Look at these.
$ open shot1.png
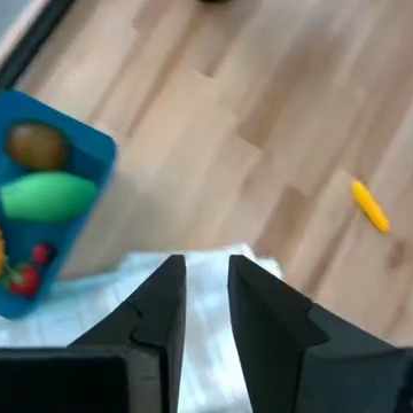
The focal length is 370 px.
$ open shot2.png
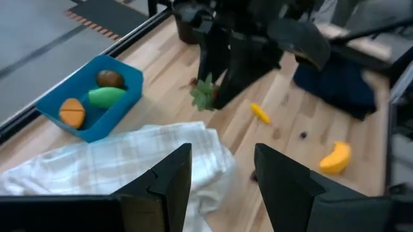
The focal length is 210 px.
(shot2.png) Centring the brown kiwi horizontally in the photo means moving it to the right.
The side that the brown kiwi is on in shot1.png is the left.
